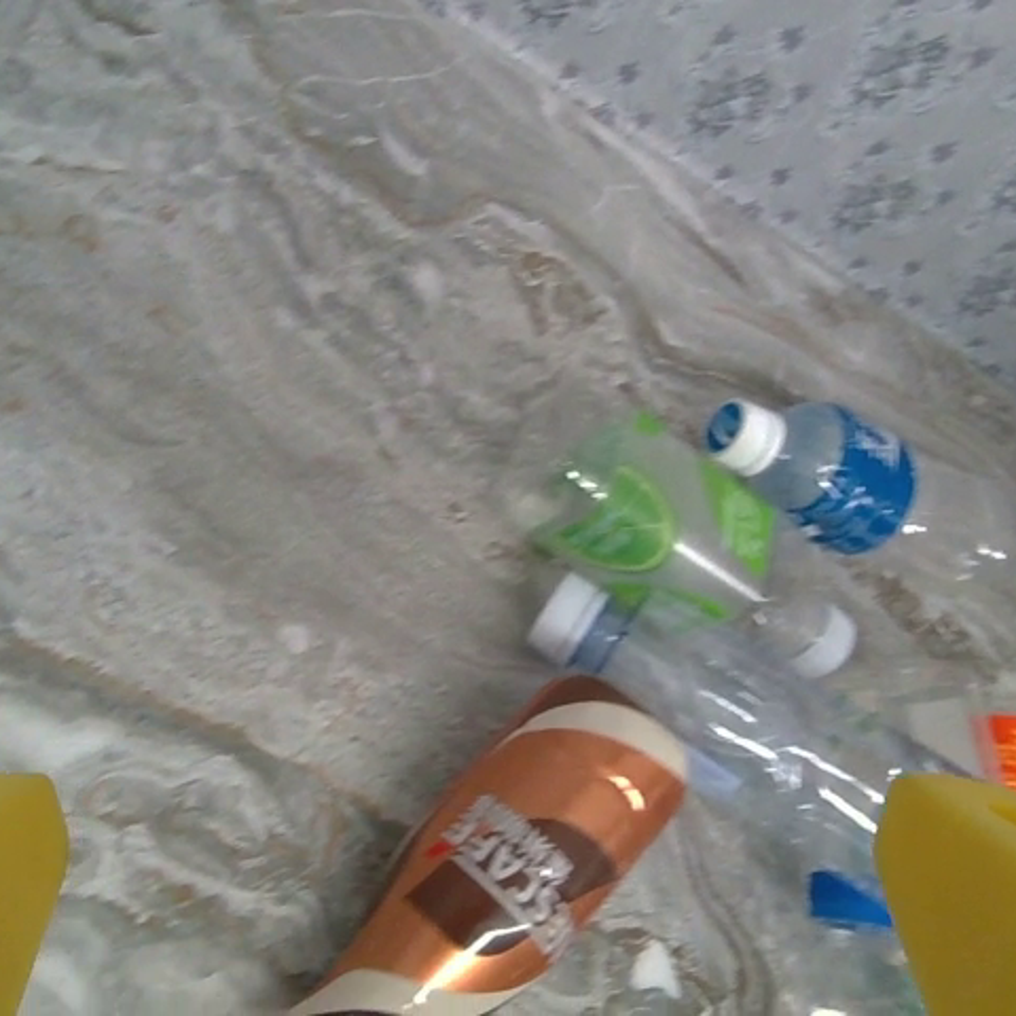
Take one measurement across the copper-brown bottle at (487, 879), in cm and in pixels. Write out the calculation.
True span ≈ 5.3 cm
Edge pixels: (421, 825), (568, 946)
Span in the image = sqrt((568 - 421)^2 + (946 - 825)^2) = 190 px
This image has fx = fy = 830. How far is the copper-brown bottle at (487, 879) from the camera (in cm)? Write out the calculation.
Depth = focal length * true span / span in the image = 830 * 5.3 / 190 = 23.2 cm
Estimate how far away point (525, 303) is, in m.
0.389
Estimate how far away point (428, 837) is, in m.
0.243
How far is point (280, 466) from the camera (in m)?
0.304
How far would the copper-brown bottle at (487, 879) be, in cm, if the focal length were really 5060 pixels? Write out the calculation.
Depth = focal length * true span / span in the image = 5060 * 5.3 / 190 = 141.1 cm
